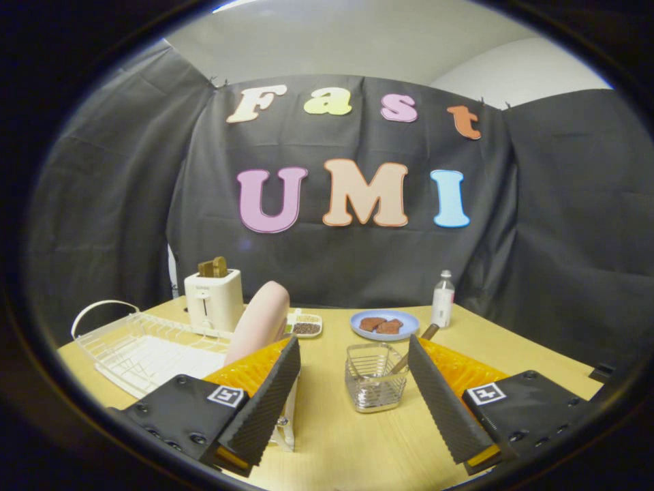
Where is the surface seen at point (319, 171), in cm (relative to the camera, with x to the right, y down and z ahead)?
(-4.0, -35.3, 88.6)

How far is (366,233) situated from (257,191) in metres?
0.499

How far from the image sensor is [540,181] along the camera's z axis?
25.90 inches

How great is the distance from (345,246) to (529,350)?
0.776 m

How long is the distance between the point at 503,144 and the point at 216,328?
61.31 inches

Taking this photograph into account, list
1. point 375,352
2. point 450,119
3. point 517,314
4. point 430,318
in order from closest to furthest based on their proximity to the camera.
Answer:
point 375,352 < point 430,318 < point 517,314 < point 450,119

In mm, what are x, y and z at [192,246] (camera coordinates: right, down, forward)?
(-605, -2, 867)

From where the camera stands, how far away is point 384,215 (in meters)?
0.899

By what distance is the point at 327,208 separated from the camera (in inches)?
35.13

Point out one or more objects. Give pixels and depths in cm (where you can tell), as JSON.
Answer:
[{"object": "wire basket", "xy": [374, 378]}, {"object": "clear bottle", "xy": [443, 299]}, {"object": "white toaster", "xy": [213, 299], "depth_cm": 45.8}, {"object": "pink plate", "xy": [257, 319]}, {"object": "white dish rack", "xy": [144, 349]}]

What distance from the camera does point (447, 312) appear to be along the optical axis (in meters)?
0.564

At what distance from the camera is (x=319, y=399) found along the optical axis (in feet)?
0.884

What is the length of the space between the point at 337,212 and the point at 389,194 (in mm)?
238

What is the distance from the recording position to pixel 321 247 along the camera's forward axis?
0.899 meters

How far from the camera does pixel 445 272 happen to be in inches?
23.54

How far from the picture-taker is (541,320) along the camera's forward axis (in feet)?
1.906

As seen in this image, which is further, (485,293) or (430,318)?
(485,293)
